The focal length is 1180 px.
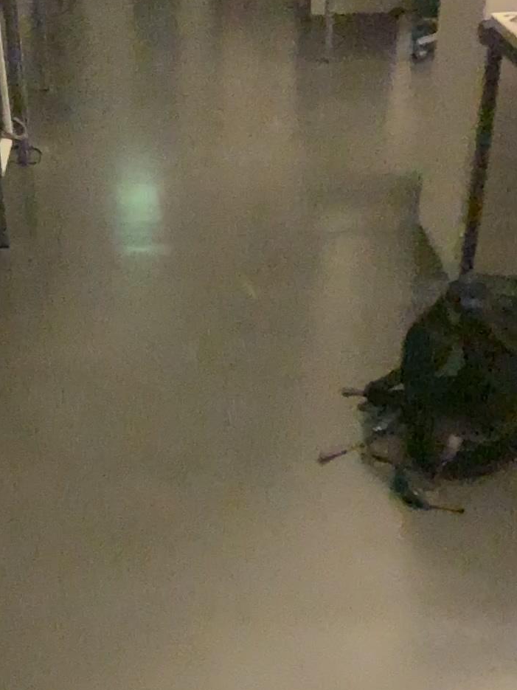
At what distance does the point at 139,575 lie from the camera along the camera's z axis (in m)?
2.16

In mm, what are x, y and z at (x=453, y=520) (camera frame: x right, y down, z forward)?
(387, 347, 2329)

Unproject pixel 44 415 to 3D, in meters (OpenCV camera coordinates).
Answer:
(-0.49, 0.16, 2.68)

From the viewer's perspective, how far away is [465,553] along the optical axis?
88.1 inches

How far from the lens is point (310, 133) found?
451 centimetres

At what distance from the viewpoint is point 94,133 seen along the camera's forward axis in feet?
14.8

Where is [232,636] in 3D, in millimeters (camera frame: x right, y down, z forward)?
(-44, 509, 2019)

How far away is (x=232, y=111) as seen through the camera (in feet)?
15.6

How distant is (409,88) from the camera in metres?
4.97

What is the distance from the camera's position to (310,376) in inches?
113

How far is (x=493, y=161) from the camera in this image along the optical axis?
3077 millimetres

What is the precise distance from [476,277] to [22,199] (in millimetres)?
1535

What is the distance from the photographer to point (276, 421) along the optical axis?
2.67 m
